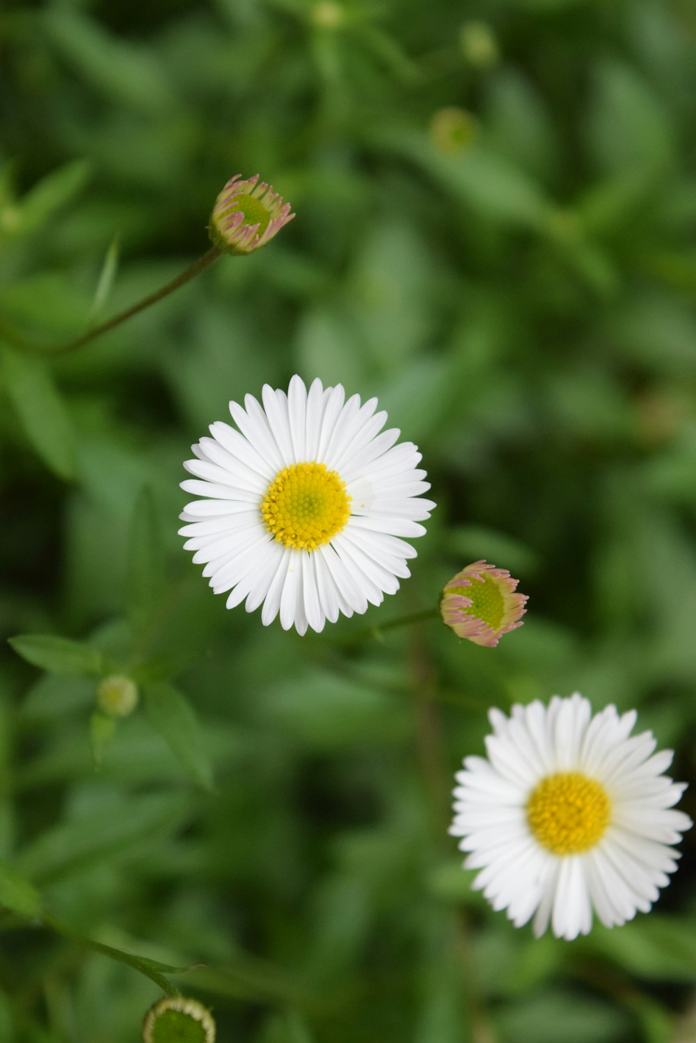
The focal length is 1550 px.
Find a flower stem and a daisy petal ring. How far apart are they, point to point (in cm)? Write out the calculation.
Flower stem: pixel (391, 625), depth ≈ 13.1 cm
Daisy petal ring: pixel (305, 505), depth ≈ 12.9 cm
Gap across the image ≈ 1.3 cm
Depth gap = 13.1 − 12.9 = 0.2 cm
Distance = √(gap across the image² + depth gap²) = √(1.3² + 0.2²) = 1.3 cm
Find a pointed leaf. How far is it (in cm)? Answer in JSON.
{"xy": [179, 730], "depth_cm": 13.1}
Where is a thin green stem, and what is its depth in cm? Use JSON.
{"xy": [112, 953], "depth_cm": 11.8}
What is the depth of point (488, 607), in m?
0.126
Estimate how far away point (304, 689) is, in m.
0.173
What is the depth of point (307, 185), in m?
0.184
